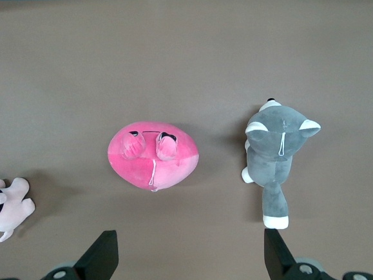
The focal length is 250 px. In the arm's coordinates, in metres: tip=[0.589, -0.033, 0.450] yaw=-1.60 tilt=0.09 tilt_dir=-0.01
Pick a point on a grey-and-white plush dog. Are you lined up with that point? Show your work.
Grey-and-white plush dog: pixel (278, 151)
Spot straight below the gripper: (201, 163)
Gap right in the image ~ 0.150 m
Gap up in the image ~ 0.033 m
Image right, in the arm's axes = (cos(yaw), sin(yaw)) = (cos(-1.60), sin(-1.60)) = (-0.029, -1.000)
Image up, in the arm's axes = (-sin(yaw), cos(yaw)) = (1.000, -0.029)
Move = gap right * image right + gap up * image up = 0.150 * (-0.029, -1.000) + 0.033 * (1.000, -0.029) = (0.029, -0.151) m
Target = tip + move = (0.589, -0.033) + (0.029, -0.151) = (0.618, -0.184) m
Length of the move = sqrt(0.029**2 + (-0.151)**2) = 0.154 m
Lined up (within 0.02 m)? 0.154 >= 0.02, so no
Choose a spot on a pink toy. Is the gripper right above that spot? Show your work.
Pink toy: pixel (154, 157)
Spot straight below the gripper: (201, 163)
Gap right in the image ~ -0.085 m
Gap up in the image ~ 0.029 m
Image right, in the arm's axes = (cos(yaw), sin(yaw)) = (cos(-1.60), sin(-1.60)) = (-0.029, -1.000)
Image up, in the arm's axes = (-sin(yaw), cos(yaw)) = (1.000, -0.029)
Move = gap right * image right + gap up * image up = -0.085 * (-0.029, -1.000) + 0.029 * (1.000, -0.029) = (0.031, 0.084) m
Target = tip + move = (0.589, -0.033) + (0.031, 0.084) = (0.620, 0.051) m
Length of the move = sqrt(0.031**2 + 0.084**2) = 0.090 m
Lined up (within 0.02 m)? 0.090 >= 0.02, so no
